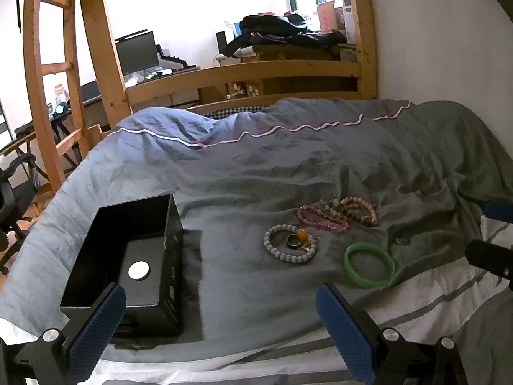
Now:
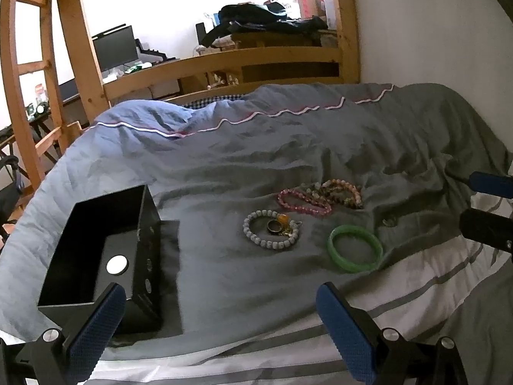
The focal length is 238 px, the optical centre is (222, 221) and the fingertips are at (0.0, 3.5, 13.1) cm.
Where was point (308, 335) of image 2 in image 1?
[322, 345]
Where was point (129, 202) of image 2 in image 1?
[155, 210]
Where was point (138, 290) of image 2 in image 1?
[163, 297]
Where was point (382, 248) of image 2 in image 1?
[394, 265]
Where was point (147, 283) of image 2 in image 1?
[171, 291]
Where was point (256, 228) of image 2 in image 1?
[276, 242]
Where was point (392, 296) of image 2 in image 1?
[402, 312]
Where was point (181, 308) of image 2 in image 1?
[203, 316]
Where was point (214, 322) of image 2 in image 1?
[234, 330]
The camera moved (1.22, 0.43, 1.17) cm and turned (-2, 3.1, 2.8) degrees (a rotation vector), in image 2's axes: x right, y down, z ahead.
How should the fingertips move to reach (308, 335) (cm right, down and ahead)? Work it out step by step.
In image 1: (322, 345)
Lens distortion: too large to triangulate
Estimated depth: about 17.8 cm
Right of the camera: about 7.5 cm
Down from the camera: about 9.8 cm
From the fingertips = (right, down, depth) - fingertips = (7.5, 9.8, 17.8) - (0.0, 3.5, 13.1) = (7.5, 6.3, 4.7) cm
Between the fingers? no
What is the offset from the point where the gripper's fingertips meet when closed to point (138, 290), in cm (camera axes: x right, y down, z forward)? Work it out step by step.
In image 1: (163, 297)
Lens distortion: too large to triangulate
Estimated depth: about 19.4 cm
Right of the camera: about -7.4 cm
Down from the camera: about 6.1 cm
From the fingertips = (right, down, depth) - fingertips = (-7.4, 6.1, 19.4) - (0.0, 3.5, 13.1) = (-7.4, 2.6, 6.3) cm
Between the fingers? no
